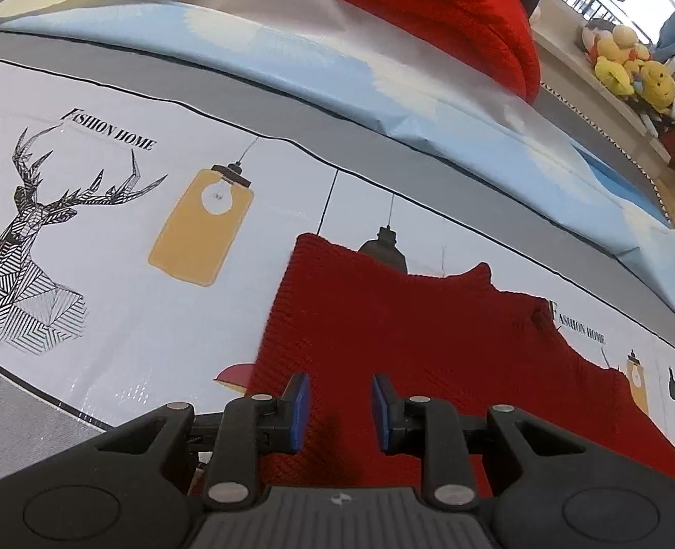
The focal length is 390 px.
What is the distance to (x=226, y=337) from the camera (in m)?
0.28

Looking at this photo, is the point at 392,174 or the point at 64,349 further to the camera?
the point at 392,174

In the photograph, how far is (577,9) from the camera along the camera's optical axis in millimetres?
1239

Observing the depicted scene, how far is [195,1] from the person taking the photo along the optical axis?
449 millimetres

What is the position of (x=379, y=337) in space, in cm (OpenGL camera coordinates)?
(3.3, -4.9, -29.7)

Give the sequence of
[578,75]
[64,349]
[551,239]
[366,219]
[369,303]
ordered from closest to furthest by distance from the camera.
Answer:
1. [64,349]
2. [369,303]
3. [366,219]
4. [551,239]
5. [578,75]

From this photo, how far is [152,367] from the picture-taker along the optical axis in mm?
243

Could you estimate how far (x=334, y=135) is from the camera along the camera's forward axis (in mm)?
448

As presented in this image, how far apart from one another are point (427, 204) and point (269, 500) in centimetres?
42.1

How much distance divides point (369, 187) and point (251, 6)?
358mm

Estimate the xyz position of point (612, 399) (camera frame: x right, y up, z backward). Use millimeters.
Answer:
(332, -148, -360)

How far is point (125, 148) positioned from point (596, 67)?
50.83 inches

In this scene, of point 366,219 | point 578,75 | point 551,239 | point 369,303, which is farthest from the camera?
point 578,75

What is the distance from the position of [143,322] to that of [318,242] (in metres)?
0.16

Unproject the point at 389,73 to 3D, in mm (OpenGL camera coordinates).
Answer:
(79, 314, -541)

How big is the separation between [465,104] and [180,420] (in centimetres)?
64.3

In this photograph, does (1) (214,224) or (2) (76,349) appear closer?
(2) (76,349)

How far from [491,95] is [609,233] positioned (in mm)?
320

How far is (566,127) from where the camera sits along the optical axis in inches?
32.56

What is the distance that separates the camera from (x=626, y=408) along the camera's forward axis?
364 mm

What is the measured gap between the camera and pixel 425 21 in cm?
50.0

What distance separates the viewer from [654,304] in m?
0.58

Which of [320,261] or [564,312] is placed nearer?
[320,261]
